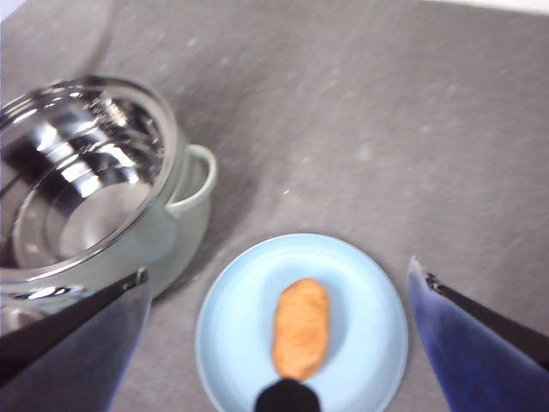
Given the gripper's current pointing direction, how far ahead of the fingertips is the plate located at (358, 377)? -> 6.4 inches
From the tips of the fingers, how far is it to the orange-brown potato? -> 8.6 inches
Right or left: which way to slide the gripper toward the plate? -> Right
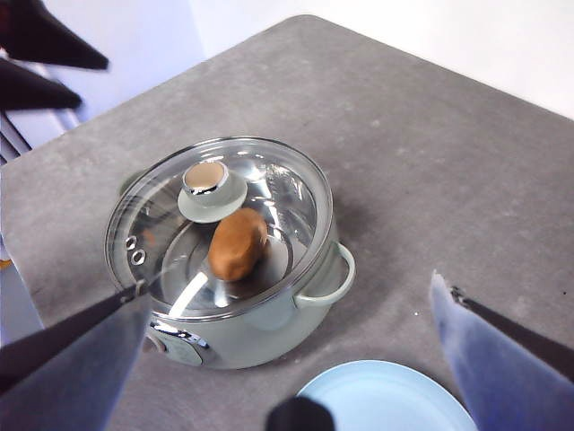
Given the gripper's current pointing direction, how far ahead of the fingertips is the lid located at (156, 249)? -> 12.0 inches
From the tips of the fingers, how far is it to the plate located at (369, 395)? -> 12.9 inches
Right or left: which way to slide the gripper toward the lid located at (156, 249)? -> Left
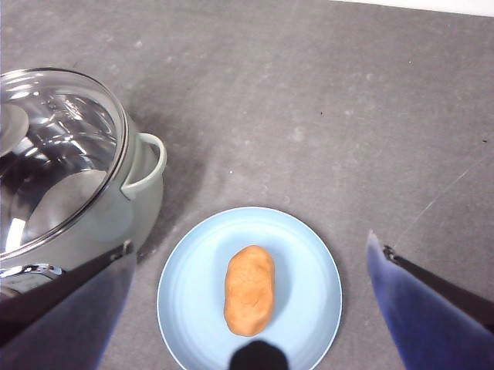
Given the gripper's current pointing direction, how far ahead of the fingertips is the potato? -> 6.8 inches
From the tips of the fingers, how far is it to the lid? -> 15.3 inches
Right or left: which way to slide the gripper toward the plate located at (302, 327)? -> Right
